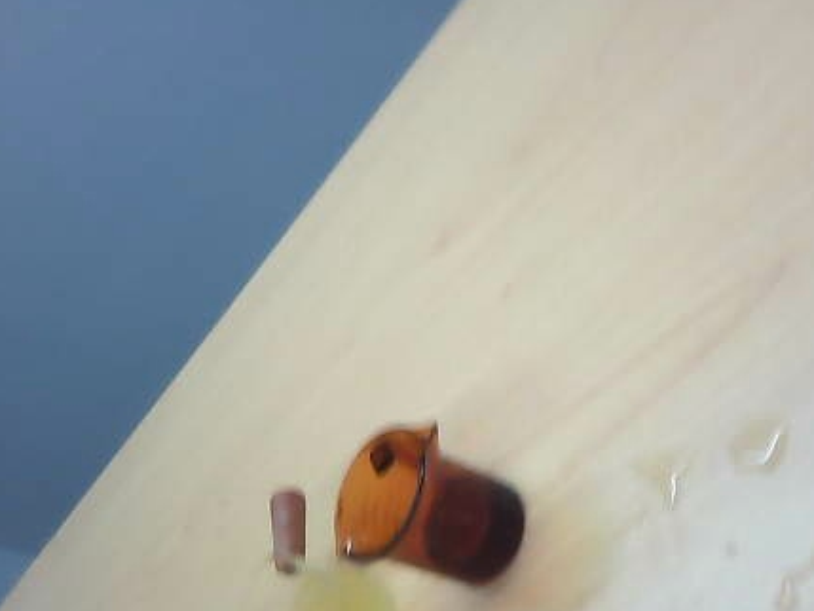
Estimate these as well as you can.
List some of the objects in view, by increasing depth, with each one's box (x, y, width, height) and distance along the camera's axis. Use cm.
1. brown cylindrical object: [336, 425, 188, 159], 35.7 cm
2. brown cylindrical object: [269, 490, 36, 83], 44.8 cm

